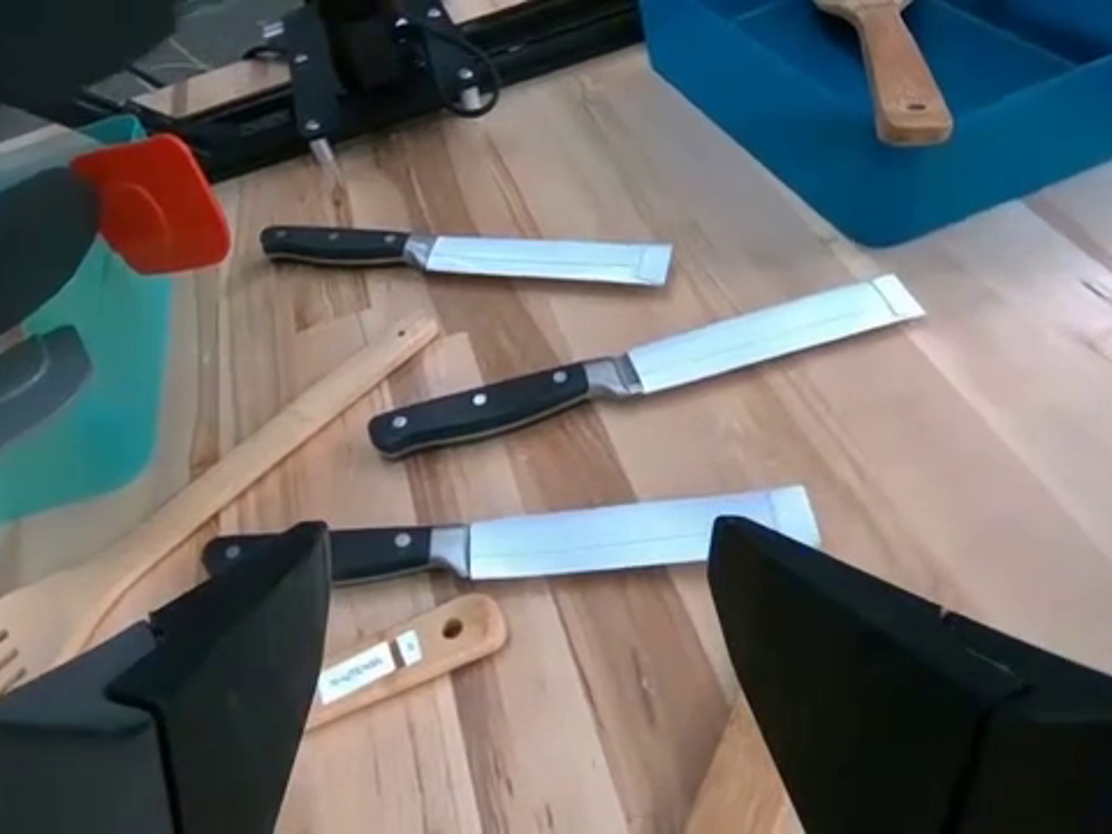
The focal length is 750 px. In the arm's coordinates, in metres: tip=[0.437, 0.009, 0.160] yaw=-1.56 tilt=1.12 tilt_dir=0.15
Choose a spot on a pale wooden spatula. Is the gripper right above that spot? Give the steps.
Pale wooden spatula: pixel (26, 633)
Spot straight below the gripper: (640, 828)
Offset right in the image ≈ -0.244 m
Offset up in the image ≈ 0.084 m
Image right, in the arm's axes = (cos(yaw), sin(yaw)) = (cos(-1.56), sin(-1.56)) = (0.011, -1.000)
Image up, in the arm's axes = (-sin(yaw), cos(yaw)) = (1.000, 0.011)
Move = offset right × image right + offset up × image up = -0.244 × (0.011, -1.000) + 0.084 × (1.000, 0.011) = (0.081, 0.245) m
Goal = tip + move = (0.437, 0.009) + (0.081, 0.245) = (0.518, 0.254) m
Length of the move = √(0.081² + 0.245²) = 0.258 m
Lined up (within 0.02 m)? 0.258 ≥ 0.02, so no
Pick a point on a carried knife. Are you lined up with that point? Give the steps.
Carried knife: pixel (471, 415)
Spot straight below the gripper: (640, 828)
Offset right in the image ≈ -0.046 m
Offset up in the image ≈ 0.159 m
Image right, in the arm's axes = (cos(yaw), sin(yaw)) = (cos(-1.56), sin(-1.56)) = (0.011, -1.000)
Image up, in the arm's axes = (-sin(yaw), cos(yaw)) = (1.000, 0.011)
Move = offset right × image right + offset up × image up = -0.046 × (0.011, -1.000) + 0.159 × (1.000, 0.011) = (0.158, 0.048) m
Goal = tip + move = (0.437, 0.009) + (0.158, 0.048) = (0.595, 0.057) m
Length of the move = √(0.158² + 0.048²) = 0.165 m
Lined up (within 0.02 m)? 0.165 ≥ 0.02, so no
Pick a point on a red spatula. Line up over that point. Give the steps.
Red spatula: pixel (165, 230)
Spot straight below the gripper: (640, 828)
Offset right in the image ≈ -0.170 m
Offset up in the image ≈ 0.233 m
Image right, in the arm's axes = (cos(yaw), sin(yaw)) = (cos(-1.56), sin(-1.56)) = (0.011, -1.000)
Image up, in the arm's axes = (-sin(yaw), cos(yaw)) = (1.000, 0.011)
Move = offset right × image right + offset up × image up = -0.170 × (0.011, -1.000) + 0.233 × (1.000, 0.011) = (0.231, 0.173) m
Goal = tip + move = (0.437, 0.009) + (0.231, 0.173) = (0.668, 0.182) m
Length of the move = √(0.231² + 0.173²) = 0.289 m
Lined up before moving (within 0.02 m)? 0.289 ≥ 0.02, so no
